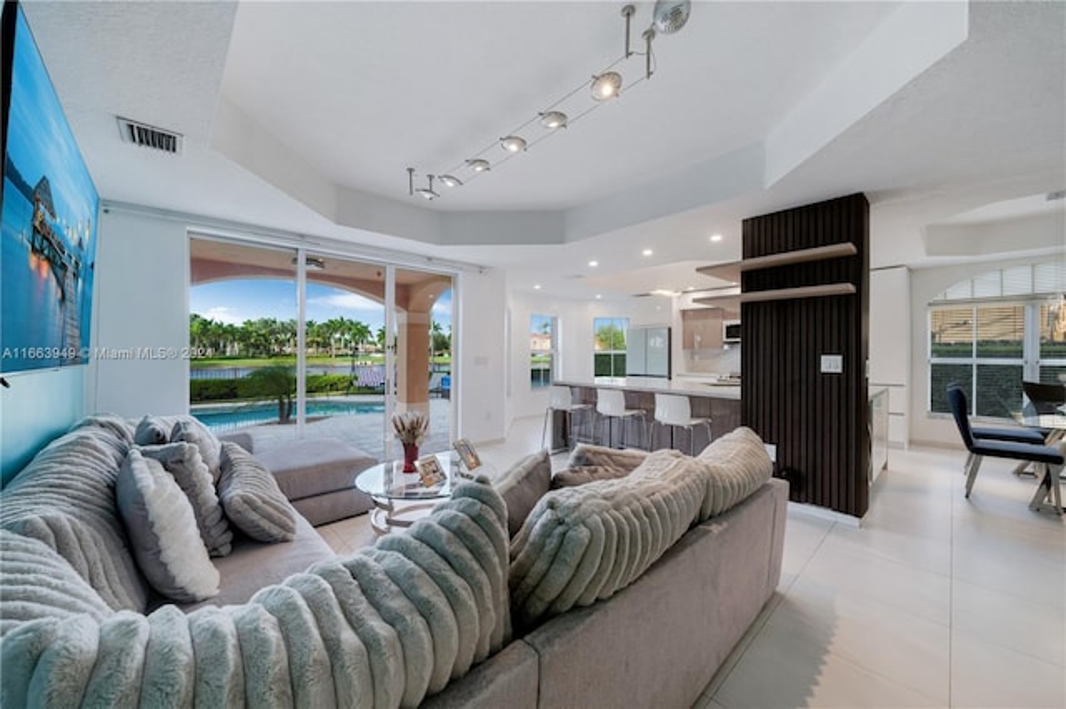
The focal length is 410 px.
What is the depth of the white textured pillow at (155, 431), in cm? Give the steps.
Edges: (134, 431), (173, 430)
Real span ~ 18.5 cm
Span in the image = sqrt((173 - 134)**2 + (431 - 430)**2) = 39 px
Distance from the camera = focal length * real span / span in the image = 410 * 18.5 / 39 = 194.5 cm
